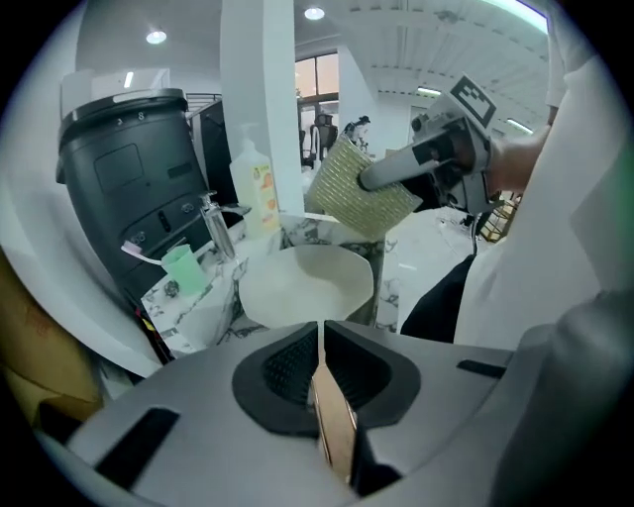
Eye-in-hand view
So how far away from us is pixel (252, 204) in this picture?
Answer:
36.9 centimetres
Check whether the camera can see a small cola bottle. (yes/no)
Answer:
no
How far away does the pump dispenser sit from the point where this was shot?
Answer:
34.6 centimetres
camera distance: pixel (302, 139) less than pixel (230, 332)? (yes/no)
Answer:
no
